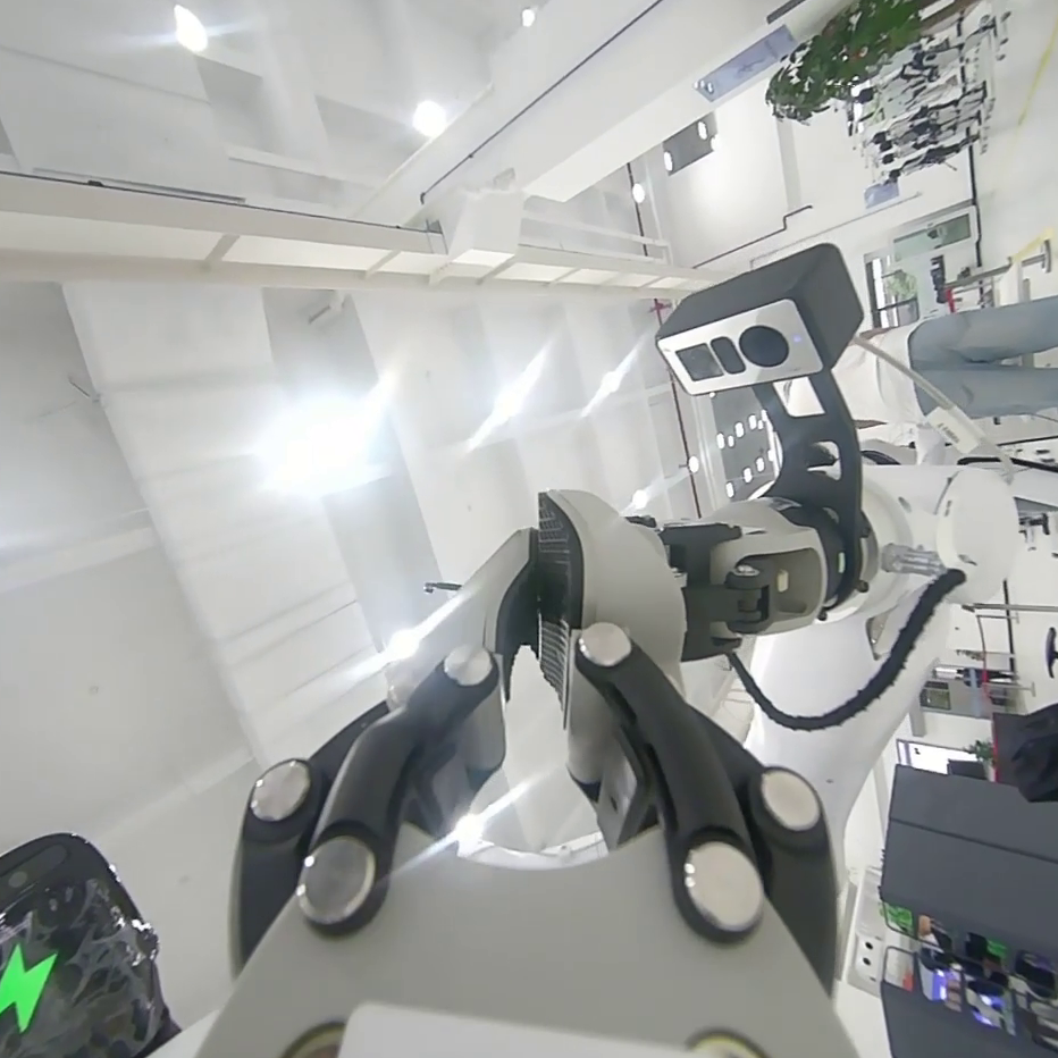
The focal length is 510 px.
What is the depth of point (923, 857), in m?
4.114
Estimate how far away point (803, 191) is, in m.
5.830
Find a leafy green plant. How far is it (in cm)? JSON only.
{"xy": [878, 26], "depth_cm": 390.0}
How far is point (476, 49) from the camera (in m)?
5.151
